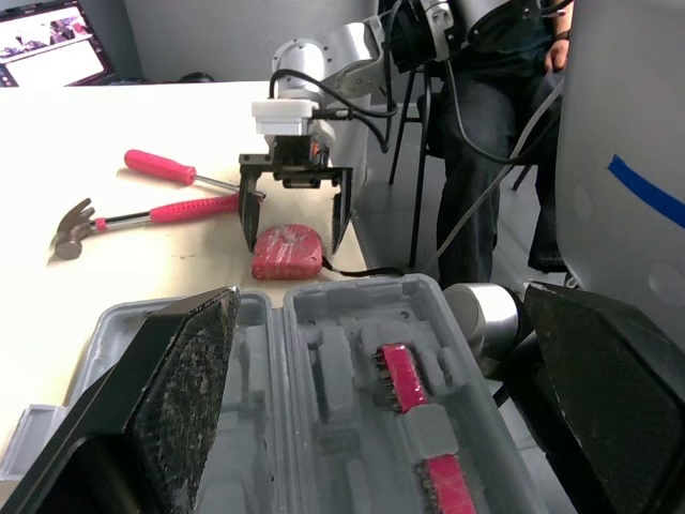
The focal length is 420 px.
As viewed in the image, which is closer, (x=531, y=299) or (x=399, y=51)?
(x=531, y=299)

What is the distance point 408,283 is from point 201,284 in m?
0.16

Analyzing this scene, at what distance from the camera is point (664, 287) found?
0.18 meters

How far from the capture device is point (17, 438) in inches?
8.66

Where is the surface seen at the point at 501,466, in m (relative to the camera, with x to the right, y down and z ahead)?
(0.083, 0.112, 0.224)

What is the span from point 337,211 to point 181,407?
29.5cm

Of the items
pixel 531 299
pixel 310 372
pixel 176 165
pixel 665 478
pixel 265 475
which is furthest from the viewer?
pixel 176 165

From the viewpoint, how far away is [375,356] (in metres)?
0.27

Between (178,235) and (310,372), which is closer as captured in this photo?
(310,372)

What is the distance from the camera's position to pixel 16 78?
0.88m

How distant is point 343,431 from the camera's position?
0.24m

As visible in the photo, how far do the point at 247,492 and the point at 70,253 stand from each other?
261 mm

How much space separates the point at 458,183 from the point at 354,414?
3.059 feet

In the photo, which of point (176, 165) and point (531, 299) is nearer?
point (531, 299)

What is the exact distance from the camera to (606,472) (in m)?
0.07

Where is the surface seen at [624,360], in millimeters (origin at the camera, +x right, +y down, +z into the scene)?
(45, 17, 68)

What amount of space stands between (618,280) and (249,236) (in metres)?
0.27

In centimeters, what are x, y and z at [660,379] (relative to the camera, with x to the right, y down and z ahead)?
(4.6, 1.8, 6.1)

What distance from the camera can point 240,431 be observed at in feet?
0.77

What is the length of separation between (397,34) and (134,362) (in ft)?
1.21

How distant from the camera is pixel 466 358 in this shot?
0.27m

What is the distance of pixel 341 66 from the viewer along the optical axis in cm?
36.2

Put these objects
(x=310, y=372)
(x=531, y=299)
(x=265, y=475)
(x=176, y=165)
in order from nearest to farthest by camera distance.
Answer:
(x=531, y=299) < (x=265, y=475) < (x=310, y=372) < (x=176, y=165)
